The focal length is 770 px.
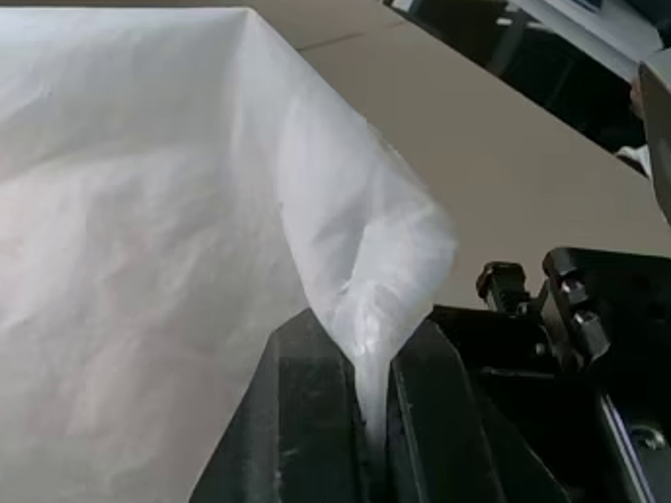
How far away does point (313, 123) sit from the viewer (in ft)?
0.33

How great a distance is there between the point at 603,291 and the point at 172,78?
0.309ft

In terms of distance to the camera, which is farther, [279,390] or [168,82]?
[168,82]

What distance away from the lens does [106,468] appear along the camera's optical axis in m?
0.09

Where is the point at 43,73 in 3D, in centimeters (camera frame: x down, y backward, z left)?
(-2.6, -10.8, 4.2)

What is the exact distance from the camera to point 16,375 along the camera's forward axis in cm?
9.3

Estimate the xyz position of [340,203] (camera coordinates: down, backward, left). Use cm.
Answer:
(-0.6, -9.1, 0.0)

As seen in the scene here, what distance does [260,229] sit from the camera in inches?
4.36

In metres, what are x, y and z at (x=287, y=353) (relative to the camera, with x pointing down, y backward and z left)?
(0.010, -0.077, 0.005)

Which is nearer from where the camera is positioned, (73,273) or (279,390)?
(279,390)

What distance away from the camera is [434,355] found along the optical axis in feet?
0.24

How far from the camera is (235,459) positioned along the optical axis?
66 millimetres

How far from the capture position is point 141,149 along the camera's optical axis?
11.0cm

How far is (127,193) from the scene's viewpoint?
0.11 m

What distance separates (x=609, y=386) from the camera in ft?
0.48

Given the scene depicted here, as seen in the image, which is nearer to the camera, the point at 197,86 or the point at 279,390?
the point at 279,390

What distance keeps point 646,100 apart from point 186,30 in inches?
3.53

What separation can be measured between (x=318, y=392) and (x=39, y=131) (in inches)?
2.49

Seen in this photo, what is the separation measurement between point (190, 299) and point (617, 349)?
81mm
